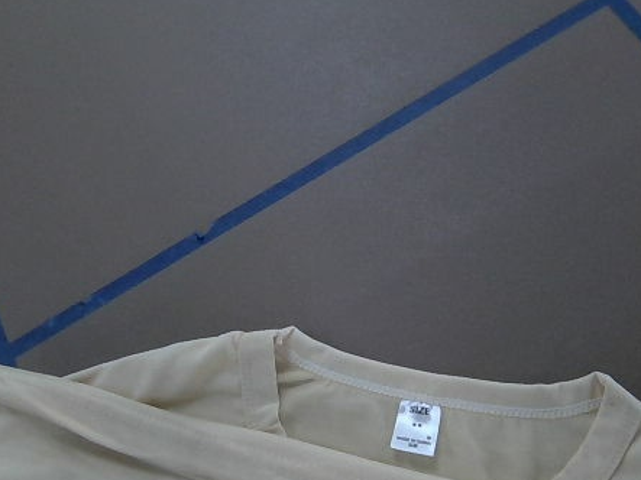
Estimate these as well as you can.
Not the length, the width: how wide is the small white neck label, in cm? Something like 2.0 cm.
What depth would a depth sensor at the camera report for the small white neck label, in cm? Close to 32.0 cm.
